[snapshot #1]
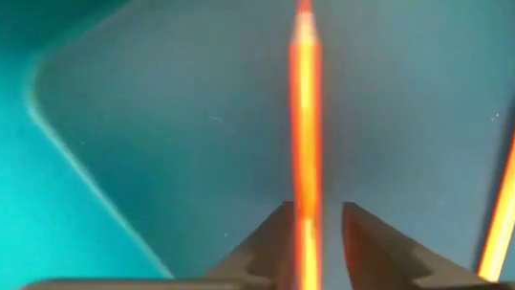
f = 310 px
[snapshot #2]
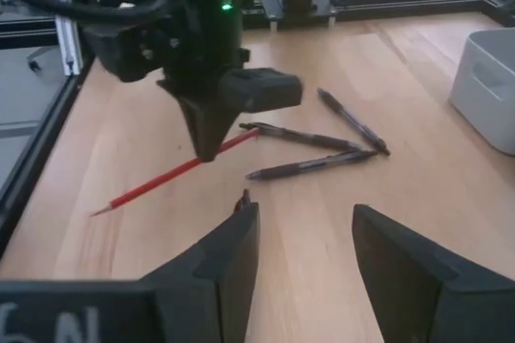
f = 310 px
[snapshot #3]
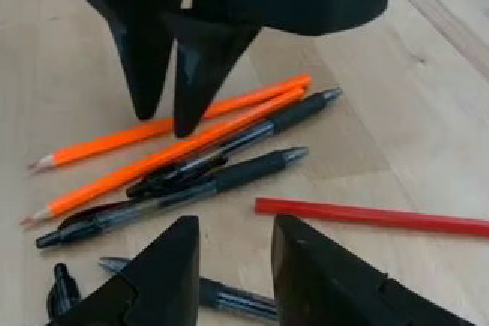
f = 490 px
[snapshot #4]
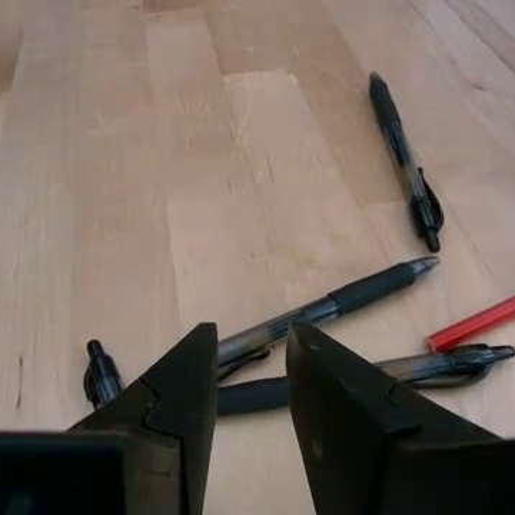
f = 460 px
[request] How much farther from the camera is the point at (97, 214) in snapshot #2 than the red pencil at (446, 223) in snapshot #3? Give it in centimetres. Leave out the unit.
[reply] 6.2
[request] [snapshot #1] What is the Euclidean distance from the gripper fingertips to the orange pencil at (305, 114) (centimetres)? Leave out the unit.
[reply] 3.9
